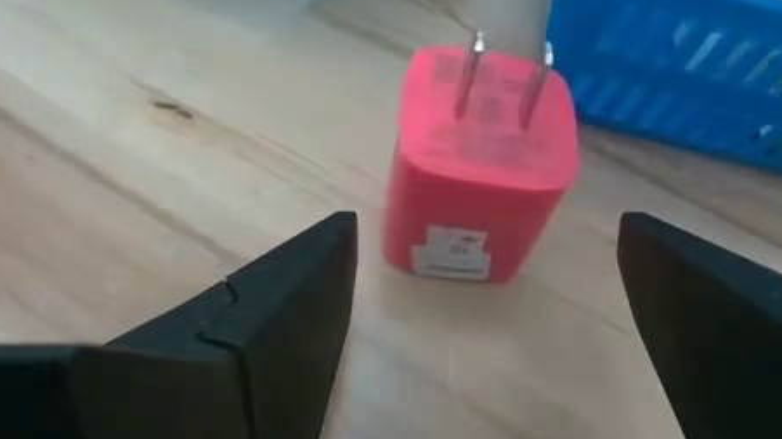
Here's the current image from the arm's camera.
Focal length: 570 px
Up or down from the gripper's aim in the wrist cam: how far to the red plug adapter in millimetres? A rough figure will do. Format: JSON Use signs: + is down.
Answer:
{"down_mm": -16}
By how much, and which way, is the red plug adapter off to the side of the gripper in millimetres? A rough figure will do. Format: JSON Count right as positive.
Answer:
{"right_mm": -3}
